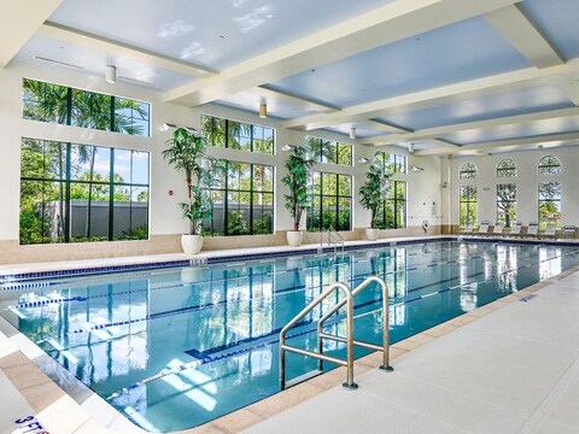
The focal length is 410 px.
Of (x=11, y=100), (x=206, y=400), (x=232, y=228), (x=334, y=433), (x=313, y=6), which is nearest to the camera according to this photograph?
(x=334, y=433)

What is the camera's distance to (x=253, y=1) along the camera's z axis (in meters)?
5.63

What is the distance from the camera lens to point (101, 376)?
3335 millimetres

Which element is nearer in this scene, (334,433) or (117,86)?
(334,433)

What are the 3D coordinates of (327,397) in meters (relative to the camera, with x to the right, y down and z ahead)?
(0.22, 1.01, 2.30)

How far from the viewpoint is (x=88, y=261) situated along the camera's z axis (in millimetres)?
8695

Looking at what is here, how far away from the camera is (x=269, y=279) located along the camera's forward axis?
7745 millimetres

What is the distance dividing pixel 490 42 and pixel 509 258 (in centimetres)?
644

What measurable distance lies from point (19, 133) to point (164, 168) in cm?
289

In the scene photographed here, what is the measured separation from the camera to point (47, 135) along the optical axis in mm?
8657

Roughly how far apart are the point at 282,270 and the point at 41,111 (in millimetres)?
5907

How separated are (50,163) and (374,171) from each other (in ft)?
33.2

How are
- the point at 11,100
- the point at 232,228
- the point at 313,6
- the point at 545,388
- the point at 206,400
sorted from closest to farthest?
the point at 545,388 < the point at 206,400 < the point at 313,6 < the point at 11,100 < the point at 232,228

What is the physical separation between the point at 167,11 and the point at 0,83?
424cm

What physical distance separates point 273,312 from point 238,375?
2.02 m

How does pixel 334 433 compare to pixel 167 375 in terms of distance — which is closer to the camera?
pixel 334 433

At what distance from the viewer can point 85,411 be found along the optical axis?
7.59 feet

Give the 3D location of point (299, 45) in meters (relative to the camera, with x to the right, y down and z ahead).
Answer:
(0.18, -2.78, 6.69)

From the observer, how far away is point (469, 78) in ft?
27.7

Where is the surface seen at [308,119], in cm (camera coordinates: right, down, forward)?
(55, -278, 1181)

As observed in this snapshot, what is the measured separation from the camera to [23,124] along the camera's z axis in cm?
838

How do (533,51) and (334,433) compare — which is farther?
(533,51)

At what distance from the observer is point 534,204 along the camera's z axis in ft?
54.6
